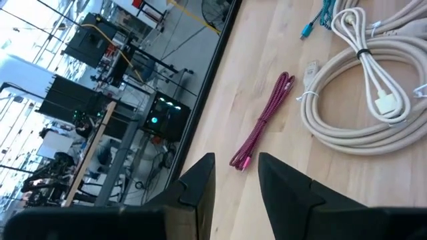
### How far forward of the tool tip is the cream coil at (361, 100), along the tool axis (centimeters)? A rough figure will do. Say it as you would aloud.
Thirteen centimetres

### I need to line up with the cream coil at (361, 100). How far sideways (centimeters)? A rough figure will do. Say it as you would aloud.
Fifteen centimetres to the right

